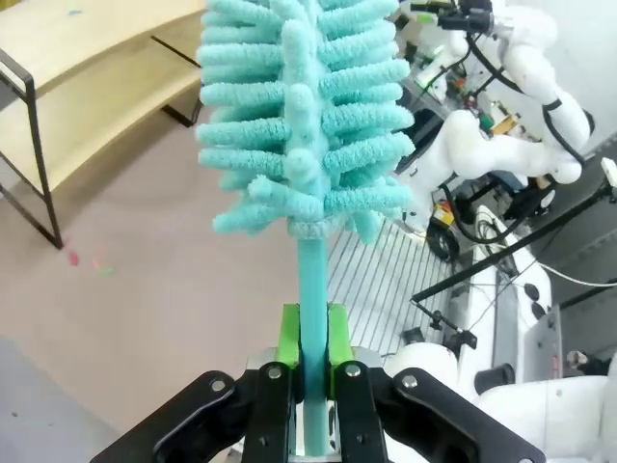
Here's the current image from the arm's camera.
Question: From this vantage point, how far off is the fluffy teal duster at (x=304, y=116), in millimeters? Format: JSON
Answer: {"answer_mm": 94}

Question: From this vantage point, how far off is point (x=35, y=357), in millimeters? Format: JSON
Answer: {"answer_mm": 403}

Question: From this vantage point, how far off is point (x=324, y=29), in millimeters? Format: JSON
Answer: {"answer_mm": 97}

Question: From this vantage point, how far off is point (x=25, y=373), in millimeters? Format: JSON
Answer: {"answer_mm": 384}

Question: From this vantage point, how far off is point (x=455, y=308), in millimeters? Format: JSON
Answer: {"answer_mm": 1048}

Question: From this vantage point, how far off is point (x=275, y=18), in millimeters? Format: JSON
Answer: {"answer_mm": 94}

